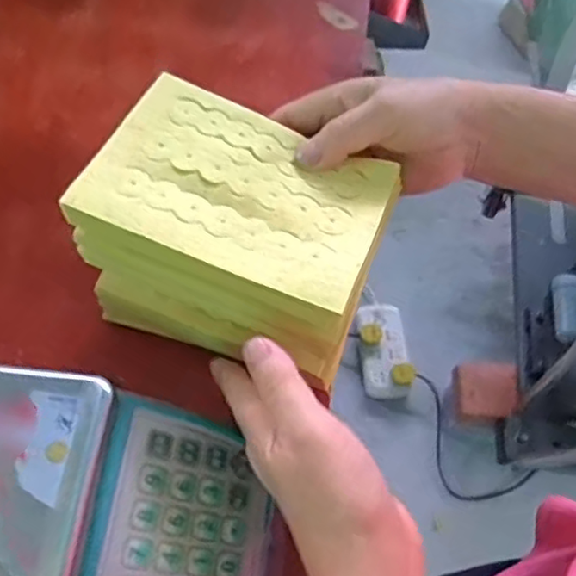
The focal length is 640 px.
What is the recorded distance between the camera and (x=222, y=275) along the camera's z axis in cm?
33.1

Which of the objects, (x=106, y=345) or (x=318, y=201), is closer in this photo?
(x=318, y=201)

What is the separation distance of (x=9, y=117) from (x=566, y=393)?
3.087ft

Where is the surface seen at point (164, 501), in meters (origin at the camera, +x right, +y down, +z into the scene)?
(-0.065, 0.112, 0.334)

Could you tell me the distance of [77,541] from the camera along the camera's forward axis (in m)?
0.301

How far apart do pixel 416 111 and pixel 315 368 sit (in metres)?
0.162

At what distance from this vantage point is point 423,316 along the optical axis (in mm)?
1421

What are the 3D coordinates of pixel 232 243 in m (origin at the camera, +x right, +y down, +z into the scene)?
(-0.029, -0.024, 0.340)

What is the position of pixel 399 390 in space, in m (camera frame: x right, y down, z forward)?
(0.232, 0.214, 1.328)

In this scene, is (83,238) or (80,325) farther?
(80,325)

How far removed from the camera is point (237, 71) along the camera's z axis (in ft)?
1.823

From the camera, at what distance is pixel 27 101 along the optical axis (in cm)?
52.8

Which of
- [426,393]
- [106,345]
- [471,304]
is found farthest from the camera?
[471,304]

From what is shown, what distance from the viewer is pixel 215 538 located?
1.120ft

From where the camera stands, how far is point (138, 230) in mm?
334

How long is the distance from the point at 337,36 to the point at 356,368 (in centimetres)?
87.9

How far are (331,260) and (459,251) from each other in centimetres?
127.7

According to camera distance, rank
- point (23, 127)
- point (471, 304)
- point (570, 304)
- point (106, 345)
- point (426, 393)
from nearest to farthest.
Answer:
point (106, 345), point (23, 127), point (570, 304), point (426, 393), point (471, 304)

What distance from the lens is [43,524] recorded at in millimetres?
296

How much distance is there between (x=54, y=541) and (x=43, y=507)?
16mm

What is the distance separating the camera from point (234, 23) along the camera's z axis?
0.567 metres

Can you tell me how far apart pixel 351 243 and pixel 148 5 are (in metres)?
0.358

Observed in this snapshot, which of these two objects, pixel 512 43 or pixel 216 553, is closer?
pixel 216 553
